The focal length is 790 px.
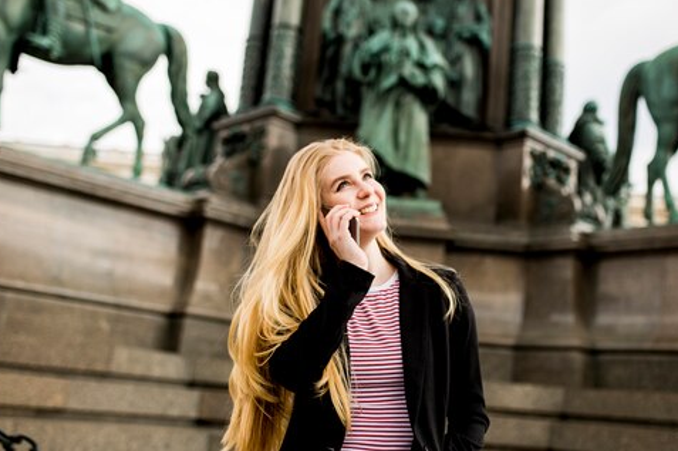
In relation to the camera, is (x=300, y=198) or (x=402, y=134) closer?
(x=300, y=198)

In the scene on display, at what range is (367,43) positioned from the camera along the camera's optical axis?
953 centimetres

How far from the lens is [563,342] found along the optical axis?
7.63m

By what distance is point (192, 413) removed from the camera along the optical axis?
20.7 feet

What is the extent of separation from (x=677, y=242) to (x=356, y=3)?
5267 mm

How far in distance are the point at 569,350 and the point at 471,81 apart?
13.4 ft

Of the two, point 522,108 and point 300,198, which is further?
point 522,108

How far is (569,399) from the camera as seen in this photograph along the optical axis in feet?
21.0

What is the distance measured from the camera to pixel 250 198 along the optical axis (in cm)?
926

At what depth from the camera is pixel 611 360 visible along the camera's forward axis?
7.49m

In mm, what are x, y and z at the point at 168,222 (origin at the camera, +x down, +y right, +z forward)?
(-30, -1753, 8230)

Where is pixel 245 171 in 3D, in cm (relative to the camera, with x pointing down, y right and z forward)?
(-64, -110, 935)

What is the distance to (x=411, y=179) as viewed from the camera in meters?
8.92

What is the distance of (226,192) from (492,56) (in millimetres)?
4112

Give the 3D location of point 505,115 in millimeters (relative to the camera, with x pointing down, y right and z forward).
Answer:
(-1436, 2181, 10261)

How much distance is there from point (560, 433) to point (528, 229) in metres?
3.29

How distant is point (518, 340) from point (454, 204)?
2.14 metres

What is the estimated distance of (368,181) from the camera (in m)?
1.85

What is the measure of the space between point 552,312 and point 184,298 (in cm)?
376

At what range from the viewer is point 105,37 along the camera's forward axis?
9583mm

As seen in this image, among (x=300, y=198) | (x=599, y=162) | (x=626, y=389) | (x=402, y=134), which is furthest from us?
(x=599, y=162)

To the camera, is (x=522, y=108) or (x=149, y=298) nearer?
(x=149, y=298)

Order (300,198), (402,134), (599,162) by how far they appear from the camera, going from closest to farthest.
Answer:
(300,198)
(402,134)
(599,162)
